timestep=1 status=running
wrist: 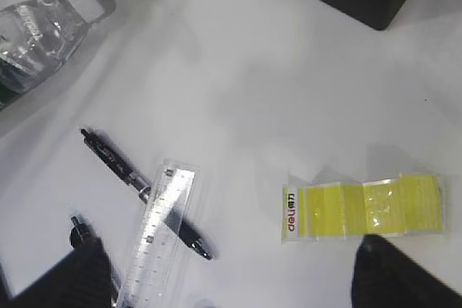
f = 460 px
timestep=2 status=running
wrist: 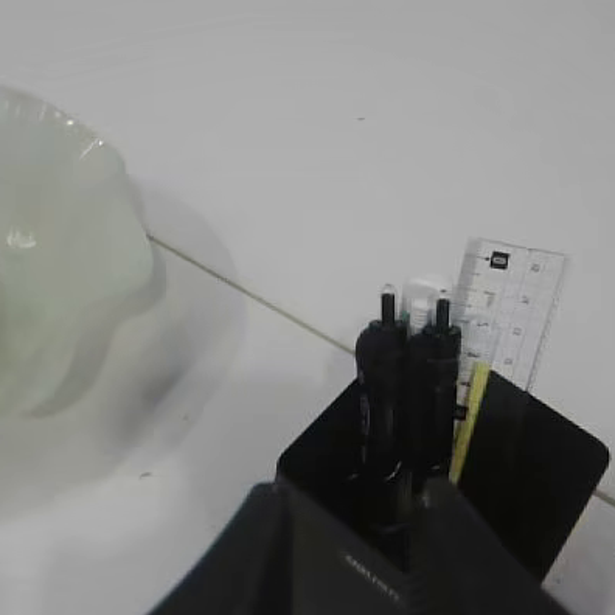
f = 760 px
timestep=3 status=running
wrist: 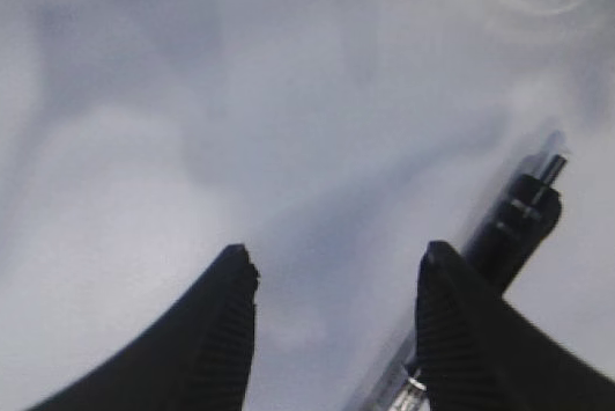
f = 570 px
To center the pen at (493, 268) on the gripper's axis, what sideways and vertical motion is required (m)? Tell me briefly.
Shift 0.047 metres right and 0.029 metres down.
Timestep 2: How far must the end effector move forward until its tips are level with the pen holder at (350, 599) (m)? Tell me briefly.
It's 0.074 metres.
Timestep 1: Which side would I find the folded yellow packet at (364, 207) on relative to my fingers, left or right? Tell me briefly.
right
